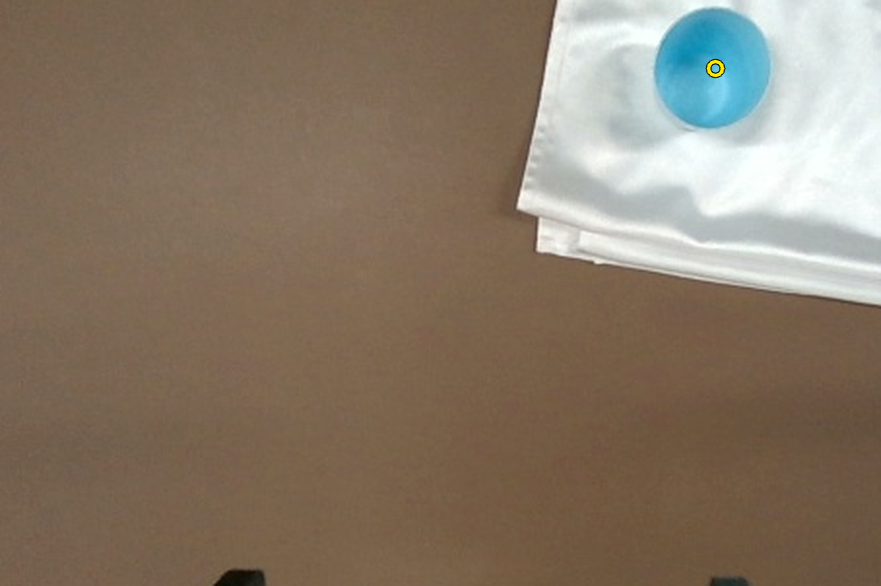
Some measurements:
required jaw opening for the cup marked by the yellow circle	7.9 centimeters
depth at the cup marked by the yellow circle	53.0 centimeters
